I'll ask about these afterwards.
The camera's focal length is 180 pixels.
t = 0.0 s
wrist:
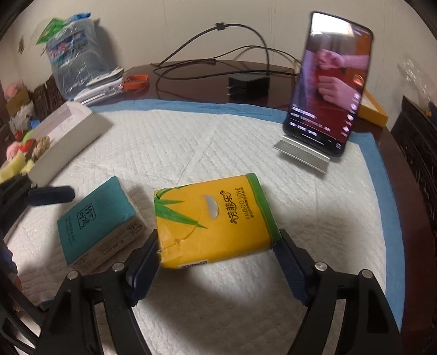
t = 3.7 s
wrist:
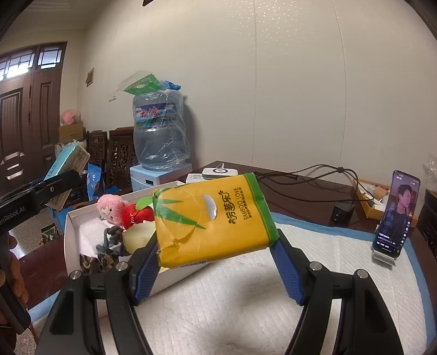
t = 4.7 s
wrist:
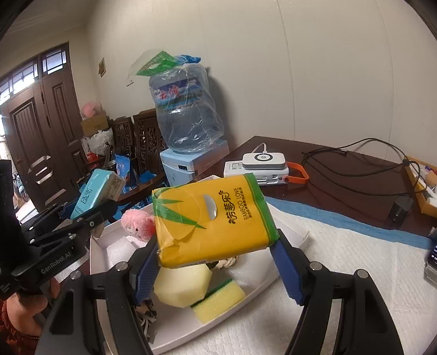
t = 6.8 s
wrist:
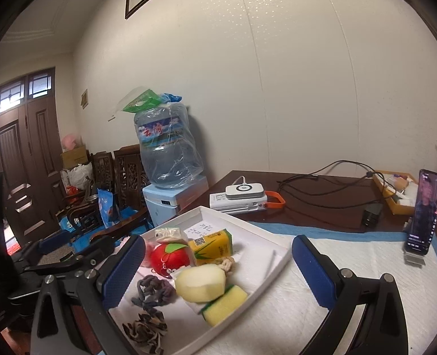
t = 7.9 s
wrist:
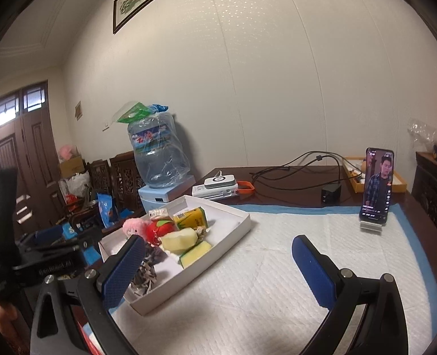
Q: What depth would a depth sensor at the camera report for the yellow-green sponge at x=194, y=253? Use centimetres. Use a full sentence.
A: The yellow-green sponge at x=194, y=253 has a depth from the camera of 27.9 cm.
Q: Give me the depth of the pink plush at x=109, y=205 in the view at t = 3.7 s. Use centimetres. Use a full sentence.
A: From the lens, the pink plush at x=109, y=205 in the view at t = 3.7 s is about 29.6 cm away.
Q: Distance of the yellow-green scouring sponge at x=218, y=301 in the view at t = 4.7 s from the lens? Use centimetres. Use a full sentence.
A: The range from the camera to the yellow-green scouring sponge at x=218, y=301 in the view at t = 4.7 s is 15.1 cm.
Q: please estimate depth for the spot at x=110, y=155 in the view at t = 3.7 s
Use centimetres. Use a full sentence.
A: The spot at x=110, y=155 in the view at t = 3.7 s is at a depth of 130.3 cm.
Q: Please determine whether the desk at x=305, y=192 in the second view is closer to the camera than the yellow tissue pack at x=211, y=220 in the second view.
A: Nope.
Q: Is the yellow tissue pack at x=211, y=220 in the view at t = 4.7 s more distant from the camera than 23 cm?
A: Nope.
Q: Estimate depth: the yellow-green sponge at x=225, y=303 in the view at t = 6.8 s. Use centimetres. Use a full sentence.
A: The distance from the camera to the yellow-green sponge at x=225, y=303 in the view at t = 6.8 s is 17.1 cm.
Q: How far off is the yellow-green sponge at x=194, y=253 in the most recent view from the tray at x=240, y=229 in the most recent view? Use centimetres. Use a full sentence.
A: The straight-line distance between the tray at x=240, y=229 in the most recent view and the yellow-green sponge at x=194, y=253 in the most recent view is 11.3 cm.
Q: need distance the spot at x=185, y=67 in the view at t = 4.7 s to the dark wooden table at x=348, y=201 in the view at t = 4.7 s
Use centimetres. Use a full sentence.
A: The vector from the spot at x=185, y=67 in the view at t = 4.7 s to the dark wooden table at x=348, y=201 in the view at t = 4.7 s has a length of 67.9 cm.
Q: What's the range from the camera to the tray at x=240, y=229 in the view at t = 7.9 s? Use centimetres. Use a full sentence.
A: The z-distance from the camera to the tray at x=240, y=229 in the view at t = 7.9 s is 34.9 cm.
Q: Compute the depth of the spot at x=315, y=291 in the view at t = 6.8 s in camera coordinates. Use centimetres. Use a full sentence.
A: From the lens, the spot at x=315, y=291 in the view at t = 6.8 s is about 6.8 cm away.
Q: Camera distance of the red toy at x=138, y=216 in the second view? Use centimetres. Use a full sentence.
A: The distance from the camera to the red toy at x=138, y=216 in the second view is 28.2 cm.
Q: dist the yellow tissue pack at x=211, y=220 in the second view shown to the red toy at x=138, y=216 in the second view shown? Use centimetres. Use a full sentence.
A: The estimated distance from the red toy at x=138, y=216 in the second view shown to the yellow tissue pack at x=211, y=220 in the second view shown is 23.2 cm.
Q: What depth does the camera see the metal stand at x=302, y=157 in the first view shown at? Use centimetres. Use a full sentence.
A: The metal stand at x=302, y=157 in the first view shown sits 15.5 cm from the camera.
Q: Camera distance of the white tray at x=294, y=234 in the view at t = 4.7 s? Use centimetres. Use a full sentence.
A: The camera depth at the white tray at x=294, y=234 in the view at t = 4.7 s is 23.7 cm.
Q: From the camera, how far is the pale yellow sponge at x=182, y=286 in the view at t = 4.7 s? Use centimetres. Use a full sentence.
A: Relative to the camera, the pale yellow sponge at x=182, y=286 in the view at t = 4.7 s sits at a depth of 14.8 cm.
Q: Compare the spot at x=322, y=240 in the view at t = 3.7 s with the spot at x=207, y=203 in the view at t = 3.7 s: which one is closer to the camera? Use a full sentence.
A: The nearer to the camera, of the spot at x=322, y=240 in the view at t = 3.7 s and the spot at x=207, y=203 in the view at t = 3.7 s, is the spot at x=207, y=203 in the view at t = 3.7 s.
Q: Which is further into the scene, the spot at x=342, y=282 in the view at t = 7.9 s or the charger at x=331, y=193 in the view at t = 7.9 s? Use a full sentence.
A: Measured from the camera, the farther of the spot at x=342, y=282 in the view at t = 7.9 s and the charger at x=331, y=193 in the view at t = 7.9 s is the charger at x=331, y=193 in the view at t = 7.9 s.
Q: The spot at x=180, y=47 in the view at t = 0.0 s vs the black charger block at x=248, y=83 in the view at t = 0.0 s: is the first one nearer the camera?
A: Nope.
